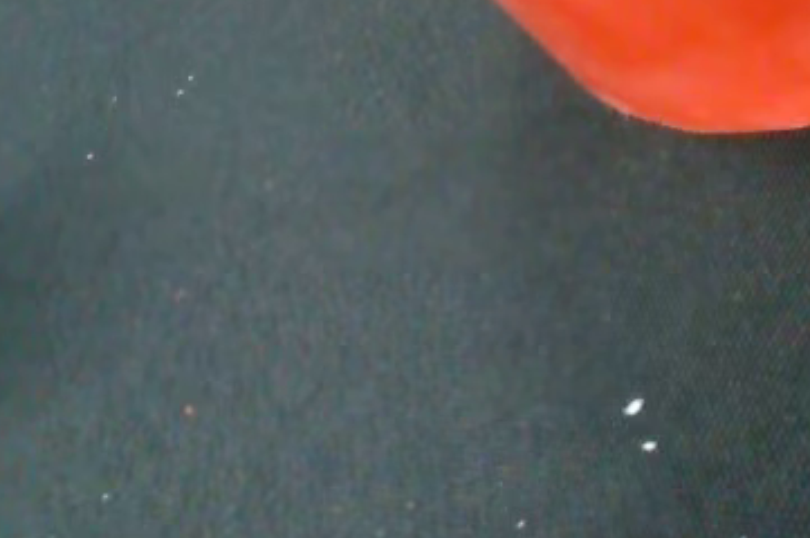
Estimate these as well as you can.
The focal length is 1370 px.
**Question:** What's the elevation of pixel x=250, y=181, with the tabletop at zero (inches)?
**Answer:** 0.0 inches

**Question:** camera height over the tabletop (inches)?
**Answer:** 4.6 inches

